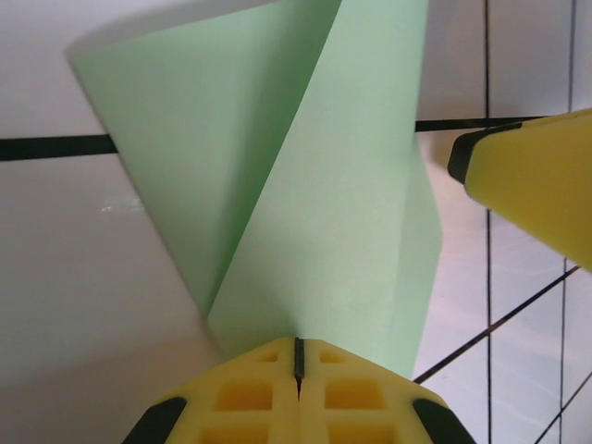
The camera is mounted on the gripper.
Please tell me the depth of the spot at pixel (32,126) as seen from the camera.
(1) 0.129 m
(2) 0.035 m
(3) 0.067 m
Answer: (3) 0.067 m
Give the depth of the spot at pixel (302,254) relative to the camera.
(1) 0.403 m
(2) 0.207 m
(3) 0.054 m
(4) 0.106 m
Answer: (4) 0.106 m
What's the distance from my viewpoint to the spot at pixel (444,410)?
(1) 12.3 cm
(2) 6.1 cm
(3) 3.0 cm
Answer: (2) 6.1 cm
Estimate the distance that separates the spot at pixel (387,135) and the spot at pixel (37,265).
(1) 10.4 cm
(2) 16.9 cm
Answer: (1) 10.4 cm
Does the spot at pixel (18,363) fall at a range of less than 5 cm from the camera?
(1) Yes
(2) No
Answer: (2) No
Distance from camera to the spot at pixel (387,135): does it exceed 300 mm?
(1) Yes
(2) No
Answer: (2) No
